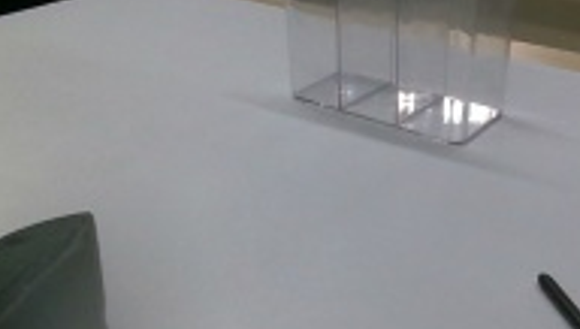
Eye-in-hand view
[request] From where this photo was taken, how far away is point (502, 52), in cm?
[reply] 36.3
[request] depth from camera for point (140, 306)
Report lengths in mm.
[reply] 256
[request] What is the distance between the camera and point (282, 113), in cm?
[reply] 41.0
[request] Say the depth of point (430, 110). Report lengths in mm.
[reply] 360
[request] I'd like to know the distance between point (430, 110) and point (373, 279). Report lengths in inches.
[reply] 5.2
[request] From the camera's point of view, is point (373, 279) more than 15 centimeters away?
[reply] Yes
